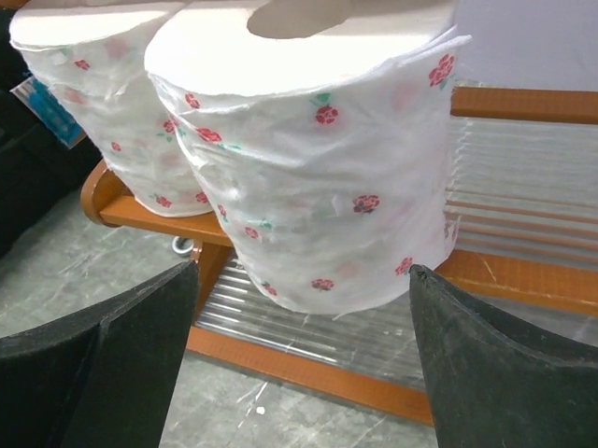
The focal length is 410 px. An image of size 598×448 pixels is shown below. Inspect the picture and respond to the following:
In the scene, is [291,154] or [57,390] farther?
[291,154]

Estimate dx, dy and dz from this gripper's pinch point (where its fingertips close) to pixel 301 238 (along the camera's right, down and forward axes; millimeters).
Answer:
(0, -13, -4)

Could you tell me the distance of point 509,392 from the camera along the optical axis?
0.069m

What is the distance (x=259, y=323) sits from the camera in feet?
1.223

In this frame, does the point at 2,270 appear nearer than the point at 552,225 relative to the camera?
No

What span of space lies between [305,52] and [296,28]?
0.088ft

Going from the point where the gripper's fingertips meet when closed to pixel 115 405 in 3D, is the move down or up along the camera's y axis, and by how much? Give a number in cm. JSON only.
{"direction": "down", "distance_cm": 2.3}

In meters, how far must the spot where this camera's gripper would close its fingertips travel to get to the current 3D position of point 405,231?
0.042

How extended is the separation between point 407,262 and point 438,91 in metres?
0.074

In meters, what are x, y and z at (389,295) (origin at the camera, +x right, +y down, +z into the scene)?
(0.040, 0.032, 0.177)

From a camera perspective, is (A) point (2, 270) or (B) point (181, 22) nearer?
(B) point (181, 22)

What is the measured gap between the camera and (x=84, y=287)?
454 millimetres

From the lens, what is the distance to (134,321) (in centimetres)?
10.1

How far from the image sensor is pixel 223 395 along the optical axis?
347mm

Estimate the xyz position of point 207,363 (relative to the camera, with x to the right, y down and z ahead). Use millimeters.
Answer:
(-81, 125, 367)

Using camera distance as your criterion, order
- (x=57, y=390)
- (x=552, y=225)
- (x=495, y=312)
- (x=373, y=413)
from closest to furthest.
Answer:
(x=57, y=390), (x=495, y=312), (x=373, y=413), (x=552, y=225)

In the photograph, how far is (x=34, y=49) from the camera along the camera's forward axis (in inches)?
7.01

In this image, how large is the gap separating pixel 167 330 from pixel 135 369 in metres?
0.021

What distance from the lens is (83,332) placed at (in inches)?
3.32

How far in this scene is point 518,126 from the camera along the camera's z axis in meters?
0.441

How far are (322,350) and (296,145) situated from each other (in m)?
0.265

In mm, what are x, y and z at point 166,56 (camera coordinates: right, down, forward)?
(-42, -54, 131)

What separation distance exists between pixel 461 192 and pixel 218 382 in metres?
0.294

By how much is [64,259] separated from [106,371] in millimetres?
461

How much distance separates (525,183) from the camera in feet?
1.291

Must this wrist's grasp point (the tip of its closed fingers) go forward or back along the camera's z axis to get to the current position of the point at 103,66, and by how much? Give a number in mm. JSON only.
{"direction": "forward", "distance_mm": 26}

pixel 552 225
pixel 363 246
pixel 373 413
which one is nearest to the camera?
pixel 363 246
